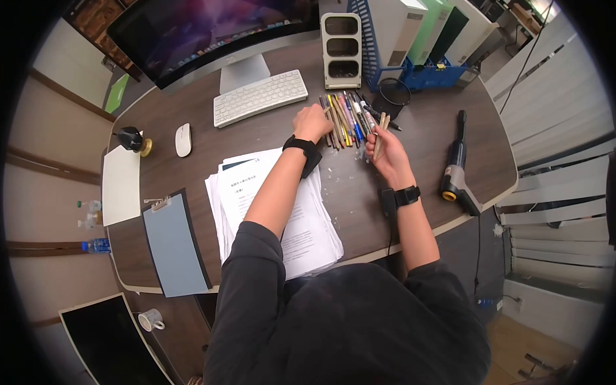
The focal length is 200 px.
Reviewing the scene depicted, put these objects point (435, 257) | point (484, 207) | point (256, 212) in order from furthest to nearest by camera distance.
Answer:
point (484, 207) > point (435, 257) > point (256, 212)

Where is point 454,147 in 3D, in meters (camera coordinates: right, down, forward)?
(0.430, -0.137, 0.474)

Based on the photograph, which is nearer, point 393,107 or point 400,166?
point 400,166

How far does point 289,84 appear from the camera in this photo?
52.9 cm

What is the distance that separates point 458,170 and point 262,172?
519mm

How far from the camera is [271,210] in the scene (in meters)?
0.340

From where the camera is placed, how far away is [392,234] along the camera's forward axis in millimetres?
445

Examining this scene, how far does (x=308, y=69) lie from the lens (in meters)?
0.559

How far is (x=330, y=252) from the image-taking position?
0.445 metres

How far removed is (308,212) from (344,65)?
46.5 cm

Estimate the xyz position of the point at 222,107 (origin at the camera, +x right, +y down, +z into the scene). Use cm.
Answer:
(-26.1, -25.9, 53.7)

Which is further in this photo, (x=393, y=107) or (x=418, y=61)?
(x=393, y=107)

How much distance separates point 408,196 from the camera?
38.9 centimetres

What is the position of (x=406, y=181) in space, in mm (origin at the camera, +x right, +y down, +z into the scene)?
(210, -24, 396)

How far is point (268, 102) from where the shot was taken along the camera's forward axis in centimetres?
52.3

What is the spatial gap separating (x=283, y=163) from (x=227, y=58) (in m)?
0.409

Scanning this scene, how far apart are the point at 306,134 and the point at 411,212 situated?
0.272 m

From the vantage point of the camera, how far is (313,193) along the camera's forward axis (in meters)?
0.467

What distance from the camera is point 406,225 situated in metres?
0.391

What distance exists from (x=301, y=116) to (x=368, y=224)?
12.41 inches

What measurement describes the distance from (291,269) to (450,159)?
53.0cm

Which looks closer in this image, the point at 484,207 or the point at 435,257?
the point at 435,257

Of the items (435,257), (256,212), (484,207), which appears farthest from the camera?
(484,207)
